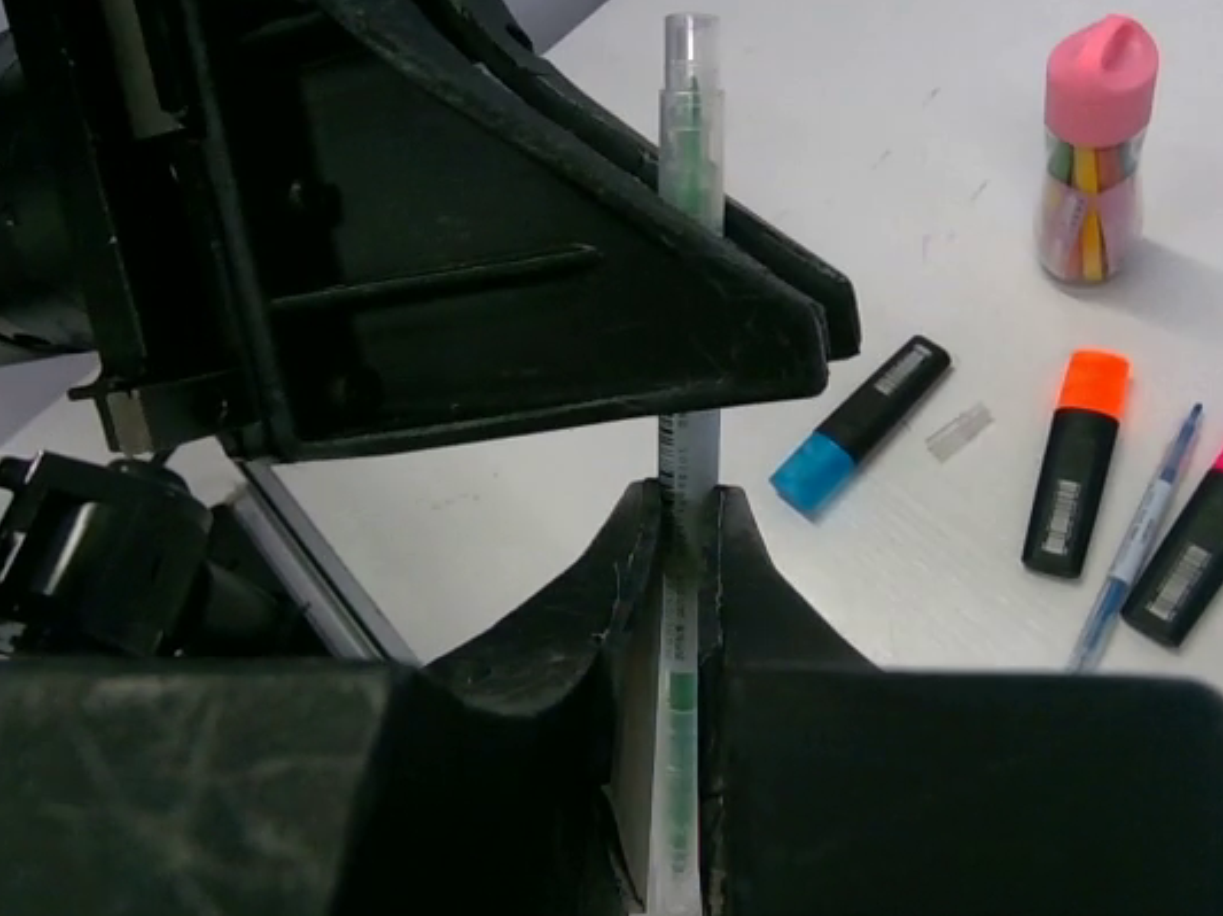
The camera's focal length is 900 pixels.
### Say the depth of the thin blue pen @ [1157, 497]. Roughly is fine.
Approximately 37 cm.

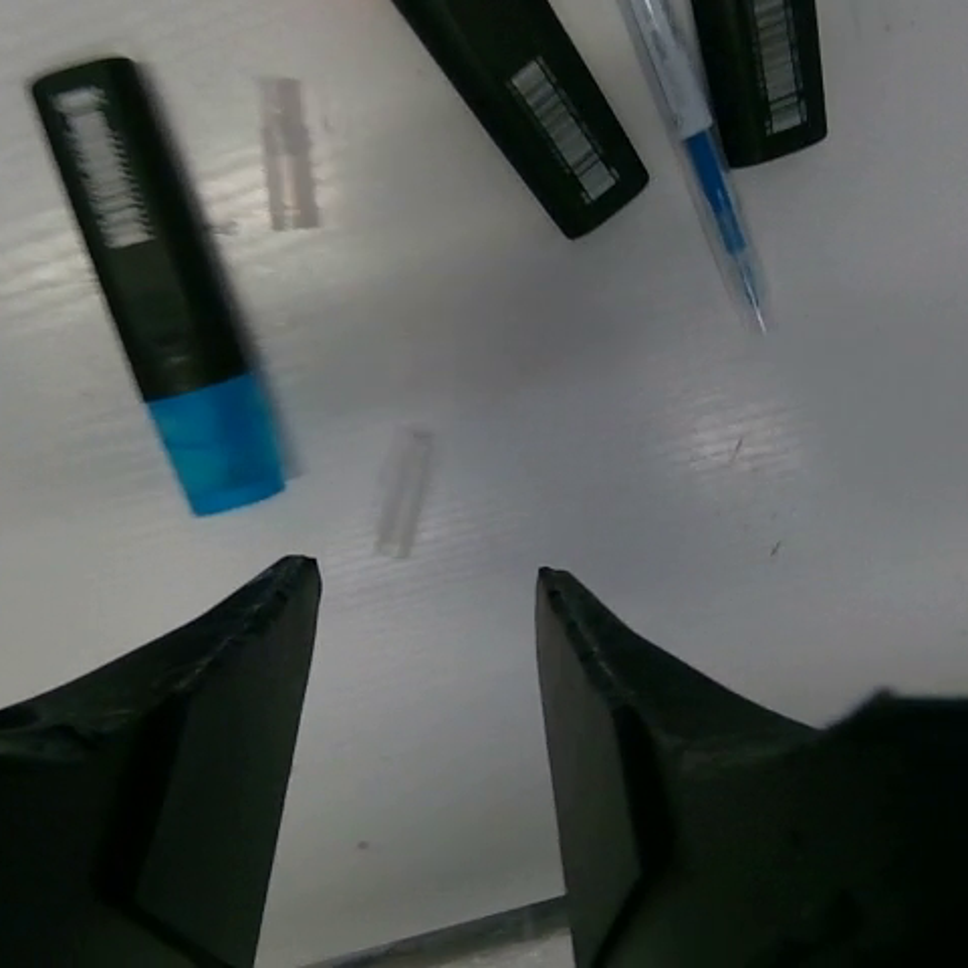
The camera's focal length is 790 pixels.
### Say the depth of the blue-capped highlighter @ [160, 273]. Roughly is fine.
Approximately 18 cm.

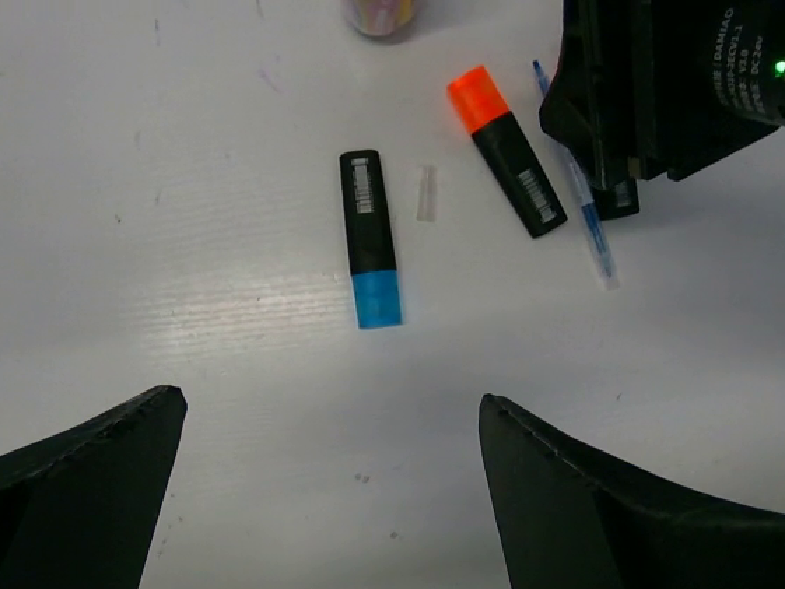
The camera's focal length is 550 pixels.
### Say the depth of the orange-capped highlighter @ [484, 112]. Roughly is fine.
Approximately 32 cm.

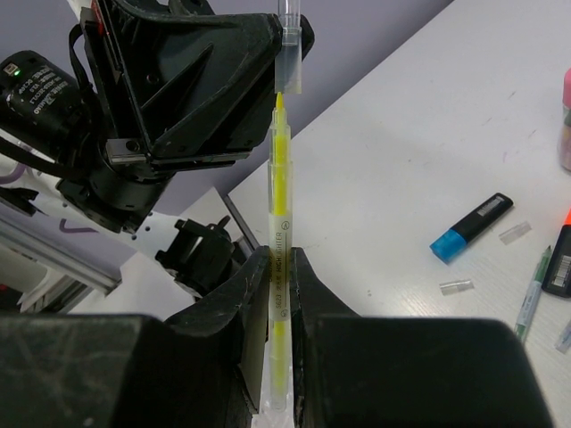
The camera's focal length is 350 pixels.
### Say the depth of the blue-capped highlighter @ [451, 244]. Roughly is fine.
Approximately 40 cm.

